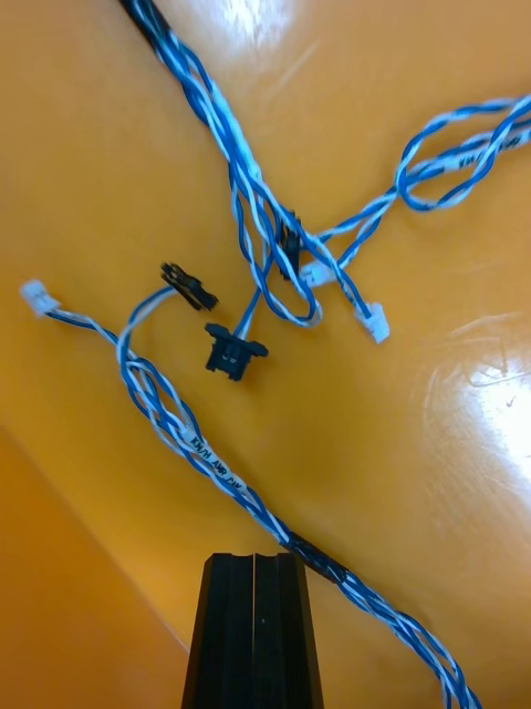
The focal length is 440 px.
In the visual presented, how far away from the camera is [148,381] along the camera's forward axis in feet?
0.374

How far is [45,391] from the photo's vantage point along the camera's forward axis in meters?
0.119

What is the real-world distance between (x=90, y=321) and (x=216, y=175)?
0.048m

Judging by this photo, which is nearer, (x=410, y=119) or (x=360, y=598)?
(x=410, y=119)

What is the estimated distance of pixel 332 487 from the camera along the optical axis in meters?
0.116

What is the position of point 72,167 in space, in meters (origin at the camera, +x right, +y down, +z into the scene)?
(-0.044, -0.045, 0.104)

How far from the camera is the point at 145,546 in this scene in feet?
0.415

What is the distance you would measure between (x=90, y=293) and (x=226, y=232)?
38 mm

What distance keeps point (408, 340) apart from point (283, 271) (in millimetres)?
35

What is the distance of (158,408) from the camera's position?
115 mm

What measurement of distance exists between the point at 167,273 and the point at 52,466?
66 millimetres

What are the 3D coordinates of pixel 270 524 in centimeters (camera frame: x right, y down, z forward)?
(0.4, 4.6, 11.9)

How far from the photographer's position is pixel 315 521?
119 millimetres

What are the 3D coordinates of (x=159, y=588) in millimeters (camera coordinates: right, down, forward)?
(-29, 70, 129)

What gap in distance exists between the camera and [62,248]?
10.9cm

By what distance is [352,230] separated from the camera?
0.329ft

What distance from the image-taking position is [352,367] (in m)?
0.107

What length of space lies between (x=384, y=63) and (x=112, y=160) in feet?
0.212

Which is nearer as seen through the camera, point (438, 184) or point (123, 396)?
point (438, 184)

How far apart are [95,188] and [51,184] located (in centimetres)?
1.2
